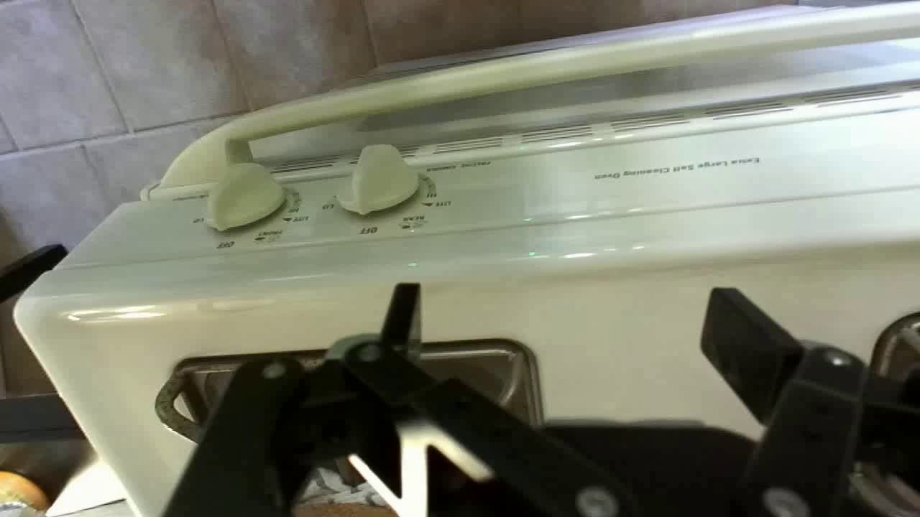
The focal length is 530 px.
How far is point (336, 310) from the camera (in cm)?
28.8
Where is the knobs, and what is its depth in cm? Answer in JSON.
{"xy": [384, 180], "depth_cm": 31.6}
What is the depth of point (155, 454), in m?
0.355
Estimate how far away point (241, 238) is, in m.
0.330
